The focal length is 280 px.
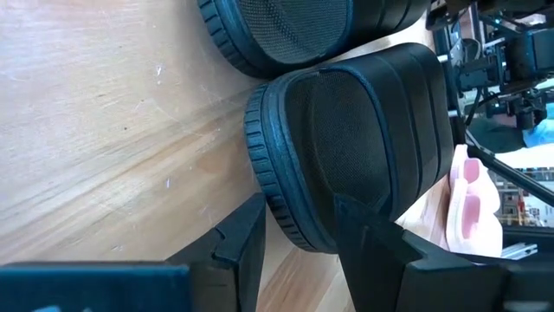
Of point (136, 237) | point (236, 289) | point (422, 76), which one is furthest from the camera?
point (422, 76)

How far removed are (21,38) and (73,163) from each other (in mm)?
35

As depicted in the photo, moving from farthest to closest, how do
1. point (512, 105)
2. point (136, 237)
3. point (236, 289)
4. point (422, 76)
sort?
point (512, 105), point (422, 76), point (136, 237), point (236, 289)

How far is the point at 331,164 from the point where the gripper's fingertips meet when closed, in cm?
2.6

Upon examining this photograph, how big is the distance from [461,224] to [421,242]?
448 mm

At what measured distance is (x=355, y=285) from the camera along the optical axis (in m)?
0.084

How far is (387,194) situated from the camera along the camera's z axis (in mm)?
149

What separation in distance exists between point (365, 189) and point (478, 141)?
55.1 centimetres

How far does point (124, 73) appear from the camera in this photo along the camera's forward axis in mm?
94

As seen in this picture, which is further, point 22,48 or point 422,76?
point 422,76

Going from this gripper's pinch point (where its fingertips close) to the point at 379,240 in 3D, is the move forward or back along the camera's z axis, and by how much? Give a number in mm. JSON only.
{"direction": "back", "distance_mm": 41}

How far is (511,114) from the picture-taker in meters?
0.506

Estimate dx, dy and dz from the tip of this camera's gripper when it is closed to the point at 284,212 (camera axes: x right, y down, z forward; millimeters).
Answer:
(-8, 3, 7)

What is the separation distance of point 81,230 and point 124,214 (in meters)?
0.012

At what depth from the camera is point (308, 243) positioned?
0.121 metres

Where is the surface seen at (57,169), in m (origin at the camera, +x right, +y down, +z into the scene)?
(-0.062, 0.003, 0.078)

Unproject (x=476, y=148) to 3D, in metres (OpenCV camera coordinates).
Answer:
(0.398, -0.020, 0.559)

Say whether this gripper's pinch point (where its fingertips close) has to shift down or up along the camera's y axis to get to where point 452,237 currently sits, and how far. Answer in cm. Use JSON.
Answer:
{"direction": "down", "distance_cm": 10.2}

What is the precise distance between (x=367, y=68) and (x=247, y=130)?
0.074 metres

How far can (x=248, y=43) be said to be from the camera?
0.117 meters

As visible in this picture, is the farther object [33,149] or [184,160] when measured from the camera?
[184,160]

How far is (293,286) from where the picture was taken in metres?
0.149

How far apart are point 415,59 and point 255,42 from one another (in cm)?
11.6

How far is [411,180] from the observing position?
164mm

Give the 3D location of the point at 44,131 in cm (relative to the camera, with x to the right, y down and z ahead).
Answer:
(-6.4, -0.8, 7.6)

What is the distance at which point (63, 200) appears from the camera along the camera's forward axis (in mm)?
78
